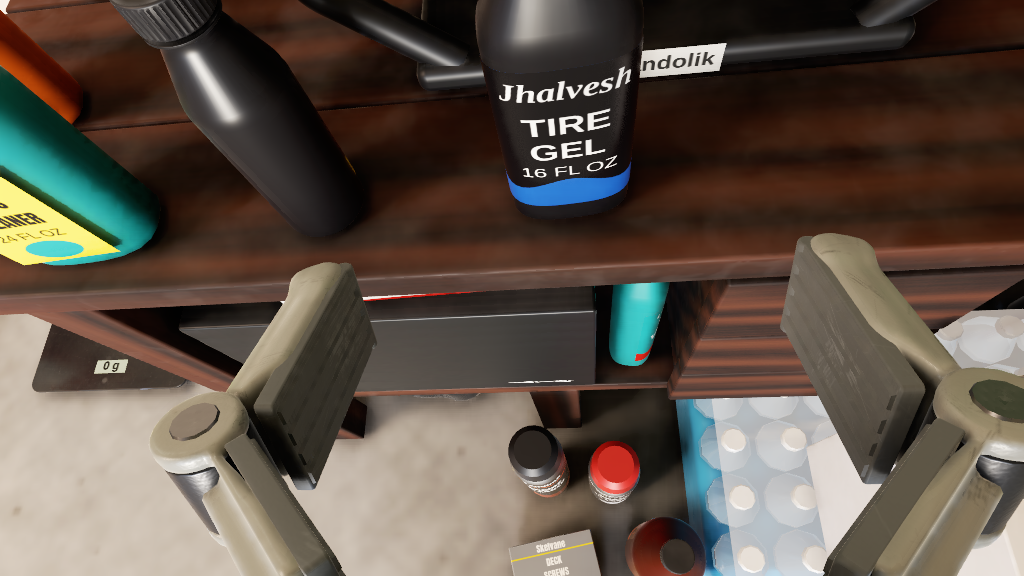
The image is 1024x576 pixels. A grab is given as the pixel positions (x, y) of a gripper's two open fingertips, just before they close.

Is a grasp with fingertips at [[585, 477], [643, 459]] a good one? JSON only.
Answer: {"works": true}

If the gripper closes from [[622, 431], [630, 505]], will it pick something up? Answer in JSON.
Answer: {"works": true}

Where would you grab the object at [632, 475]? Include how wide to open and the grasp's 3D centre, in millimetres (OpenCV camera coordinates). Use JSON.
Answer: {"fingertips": [[584, 458], [644, 478]], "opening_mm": 77, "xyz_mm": [128, 226, 735]}

